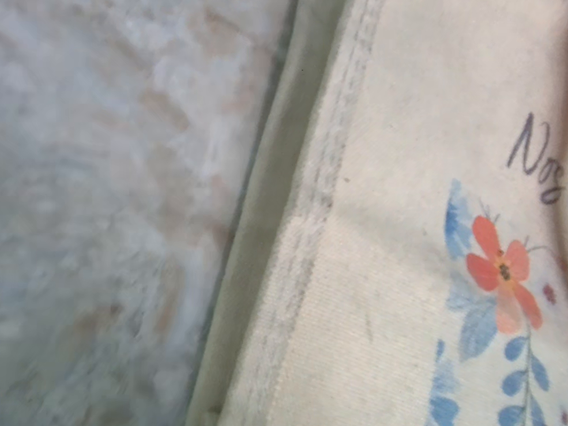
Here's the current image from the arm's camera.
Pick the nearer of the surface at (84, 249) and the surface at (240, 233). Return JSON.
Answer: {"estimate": "surface at (84, 249)"}
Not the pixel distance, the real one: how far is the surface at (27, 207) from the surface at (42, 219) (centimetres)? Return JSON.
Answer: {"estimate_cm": 0.5}
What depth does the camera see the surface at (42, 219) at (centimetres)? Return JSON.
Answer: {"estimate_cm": 9.1}
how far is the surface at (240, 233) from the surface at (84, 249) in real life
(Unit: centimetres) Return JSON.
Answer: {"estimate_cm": 4.5}
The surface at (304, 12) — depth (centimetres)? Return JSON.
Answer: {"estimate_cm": 14.2}
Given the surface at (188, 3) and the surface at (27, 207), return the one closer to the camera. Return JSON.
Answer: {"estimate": "surface at (27, 207)"}
